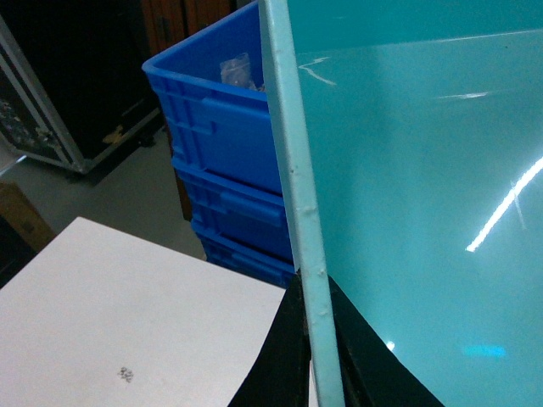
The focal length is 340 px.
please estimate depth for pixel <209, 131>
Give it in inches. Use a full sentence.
Pixel <209, 131> sits 18.6 inches from the camera.
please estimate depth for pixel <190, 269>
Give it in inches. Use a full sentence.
Pixel <190, 269> sits 19.3 inches from the camera.
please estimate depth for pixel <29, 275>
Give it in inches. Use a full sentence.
Pixel <29, 275> sits 18.9 inches from the camera.
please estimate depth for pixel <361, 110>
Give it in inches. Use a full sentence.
Pixel <361, 110> sits 6.8 inches from the camera.
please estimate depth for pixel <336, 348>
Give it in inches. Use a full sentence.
Pixel <336, 348> sits 2.8 inches from the camera.
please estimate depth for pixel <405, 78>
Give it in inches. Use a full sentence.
Pixel <405, 78> sits 7.0 inches from the camera.
